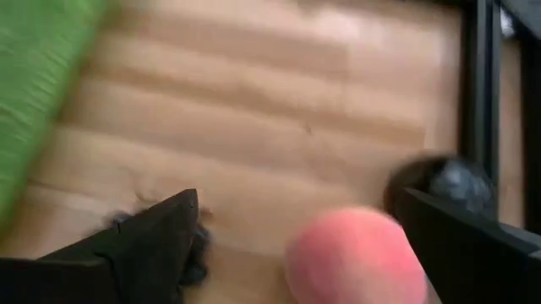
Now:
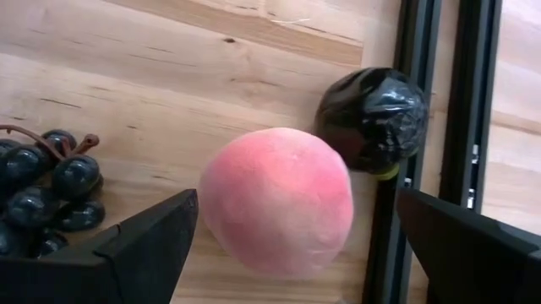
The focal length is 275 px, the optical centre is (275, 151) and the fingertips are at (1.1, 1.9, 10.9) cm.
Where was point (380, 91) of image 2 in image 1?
[445, 175]
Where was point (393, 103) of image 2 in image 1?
[457, 185]
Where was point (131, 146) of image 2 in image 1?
[234, 219]
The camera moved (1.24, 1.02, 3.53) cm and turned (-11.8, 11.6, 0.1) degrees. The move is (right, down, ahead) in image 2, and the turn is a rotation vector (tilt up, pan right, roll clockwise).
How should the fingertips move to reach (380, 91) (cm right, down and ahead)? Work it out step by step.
Same point in image 1: (445, 175)
Lens distortion: small
Without the rotation = (445, 175) rotated by (11.8, -11.6, -0.1) degrees = (376, 118)
Shift in y = 118 - 91 = 27 px
Pixels from centre = 118 - 151 = -33 px
Depth = (focal length * move down - pixels from centre * move ahead) / shift = (275 * 1.02 - (-33) * 3.53) / 27 = (280.5 - (-116.49)) / 27 = 396.99 / 27 = 14.7 cm
Right of the camera = (x - centre x) * depth / focal length = (380 - 275) * 14.7 / 275 = 5.6 cm
Down from the camera = (y - centre y) * depth / focal length = (91 - 151) * 14.7 / 275 = -3.2 cm
From the fingertips = (right, down, depth) - fingertips = (5.6, -3.2, 14.7) - (1.1, 1.9, 10.9) = (4.5, -5.1, 3.8) cm
Between the fingers? no
